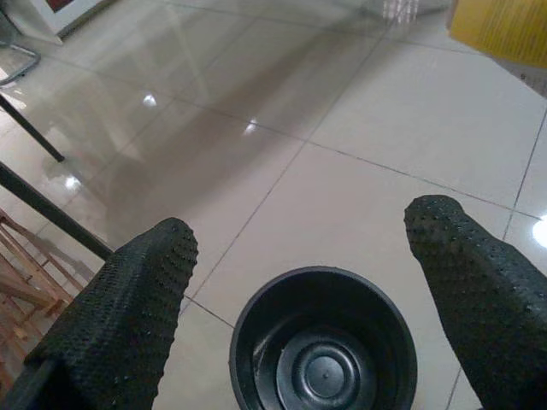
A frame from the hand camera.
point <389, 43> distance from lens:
1164 millimeters.
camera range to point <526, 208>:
796 millimeters.
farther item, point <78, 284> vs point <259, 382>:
Point <78, 284>.
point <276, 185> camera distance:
932 millimeters.
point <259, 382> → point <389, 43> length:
1097 millimeters.
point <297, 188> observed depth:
917 millimeters.
